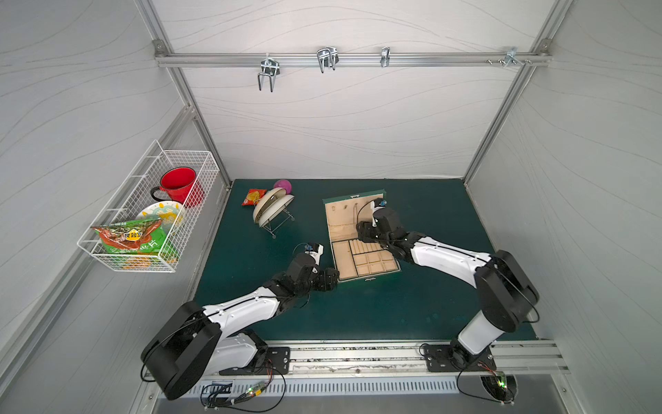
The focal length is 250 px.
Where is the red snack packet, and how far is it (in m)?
(253, 196), 1.148 m
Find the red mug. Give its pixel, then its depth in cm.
(181, 185), 66.4 cm
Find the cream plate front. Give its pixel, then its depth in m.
(284, 203), 0.917 m
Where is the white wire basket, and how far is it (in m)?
(180, 183), 0.673 m
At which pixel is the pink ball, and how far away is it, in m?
(284, 184), 1.145 m
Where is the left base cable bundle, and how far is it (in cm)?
(213, 397), 69.5 cm
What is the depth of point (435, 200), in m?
1.19
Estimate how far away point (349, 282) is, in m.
0.85
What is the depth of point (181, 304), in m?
0.91
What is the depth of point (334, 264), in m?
0.89
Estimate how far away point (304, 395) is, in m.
0.70
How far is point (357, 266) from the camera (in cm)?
88.4
